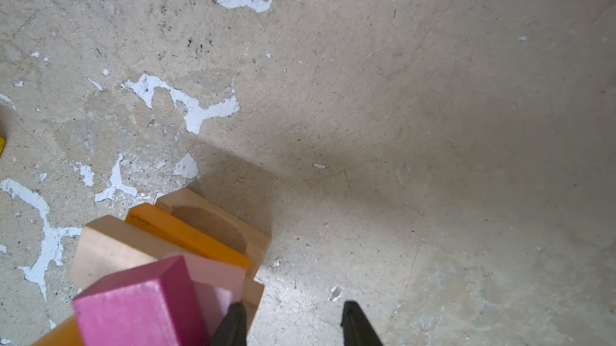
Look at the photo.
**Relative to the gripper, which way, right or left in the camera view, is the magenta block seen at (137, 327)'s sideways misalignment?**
left

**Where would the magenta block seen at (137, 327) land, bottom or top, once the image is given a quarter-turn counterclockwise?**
bottom

